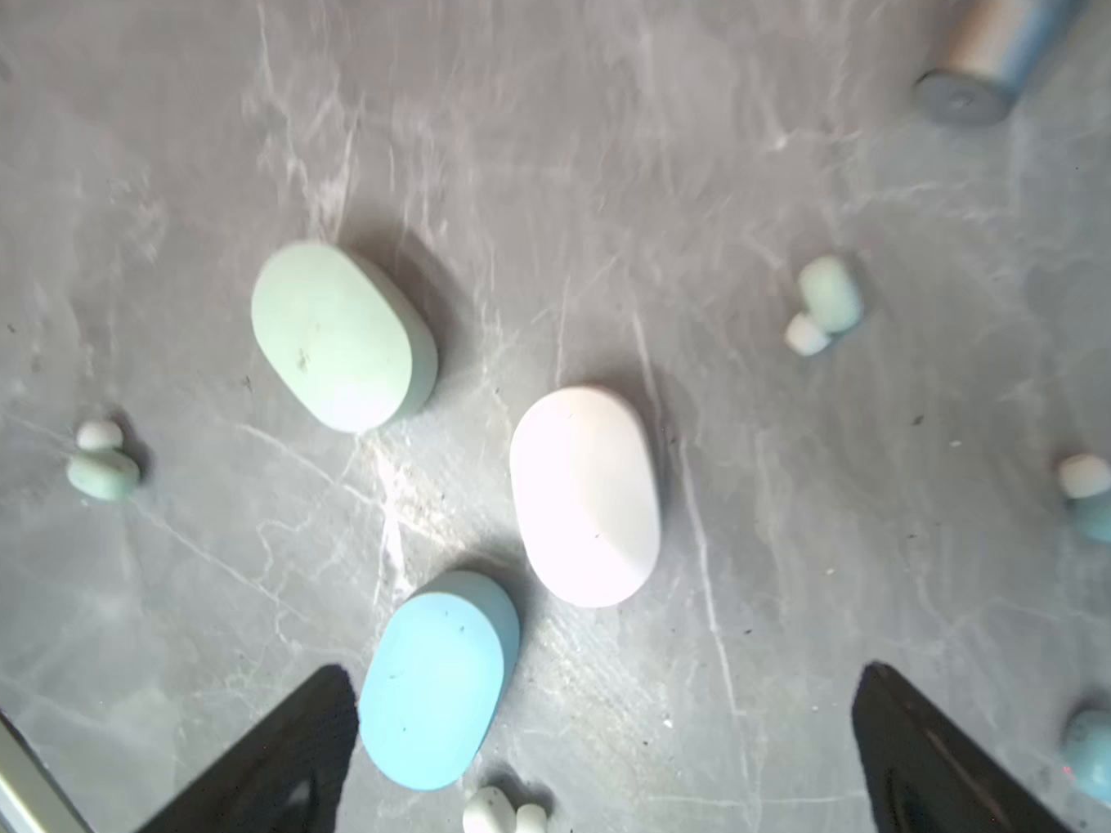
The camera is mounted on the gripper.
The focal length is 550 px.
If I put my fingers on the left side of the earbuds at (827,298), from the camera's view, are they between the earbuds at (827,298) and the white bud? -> Yes.
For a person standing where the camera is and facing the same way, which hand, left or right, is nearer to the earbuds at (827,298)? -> Right.
